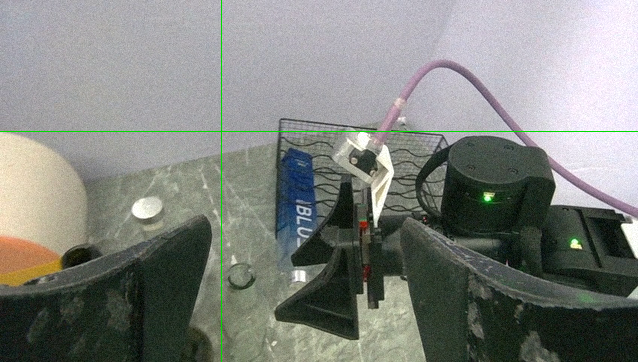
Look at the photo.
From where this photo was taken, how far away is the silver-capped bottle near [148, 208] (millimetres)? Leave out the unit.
374
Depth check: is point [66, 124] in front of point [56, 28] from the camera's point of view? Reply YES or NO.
NO
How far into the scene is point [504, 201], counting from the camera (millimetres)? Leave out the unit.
230
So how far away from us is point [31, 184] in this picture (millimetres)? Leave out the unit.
390
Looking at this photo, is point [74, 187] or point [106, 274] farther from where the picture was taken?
point [74, 187]
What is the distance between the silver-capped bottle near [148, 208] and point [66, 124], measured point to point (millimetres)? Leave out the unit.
353
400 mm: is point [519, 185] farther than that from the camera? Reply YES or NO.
NO
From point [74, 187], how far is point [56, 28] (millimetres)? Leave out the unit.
239
